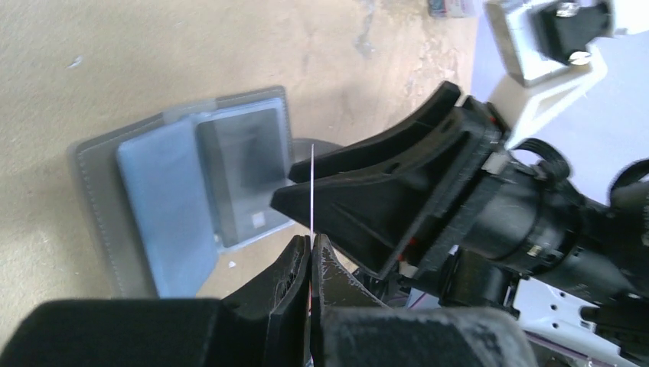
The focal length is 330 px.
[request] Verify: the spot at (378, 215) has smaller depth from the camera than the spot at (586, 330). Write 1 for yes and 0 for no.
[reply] 1
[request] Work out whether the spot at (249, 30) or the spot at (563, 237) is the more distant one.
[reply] spot at (249, 30)
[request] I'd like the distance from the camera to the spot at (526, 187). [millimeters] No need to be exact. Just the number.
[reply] 171
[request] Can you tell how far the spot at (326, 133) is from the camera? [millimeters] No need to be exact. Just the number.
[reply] 294
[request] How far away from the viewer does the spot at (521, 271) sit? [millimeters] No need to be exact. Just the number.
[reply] 189
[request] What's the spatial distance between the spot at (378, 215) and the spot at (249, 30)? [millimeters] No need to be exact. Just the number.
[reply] 143
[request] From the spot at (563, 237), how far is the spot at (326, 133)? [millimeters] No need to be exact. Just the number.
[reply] 191
